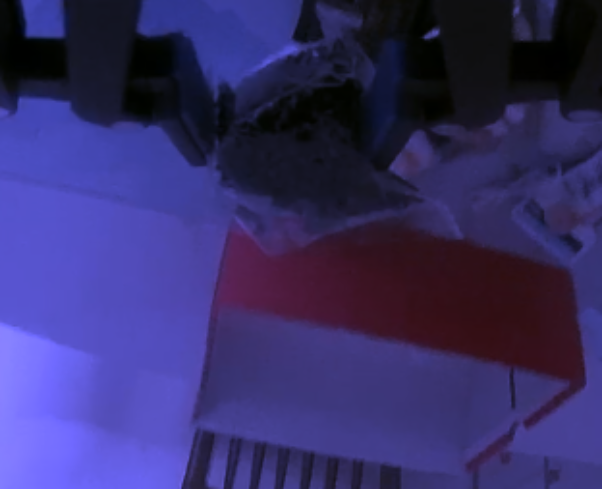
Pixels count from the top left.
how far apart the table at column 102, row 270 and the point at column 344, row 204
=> 18.2in
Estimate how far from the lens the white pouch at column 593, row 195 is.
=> 15.8in
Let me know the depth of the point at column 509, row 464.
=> 49.5in
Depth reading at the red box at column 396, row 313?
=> 16.4in
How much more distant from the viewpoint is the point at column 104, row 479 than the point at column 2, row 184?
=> 28.4in
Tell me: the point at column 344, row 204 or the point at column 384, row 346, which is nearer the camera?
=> the point at column 344, row 204
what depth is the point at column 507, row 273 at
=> 18.4in
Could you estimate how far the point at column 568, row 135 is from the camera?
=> 15.1in
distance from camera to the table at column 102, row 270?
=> 22.2in
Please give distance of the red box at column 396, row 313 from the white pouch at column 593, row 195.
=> 6.4in
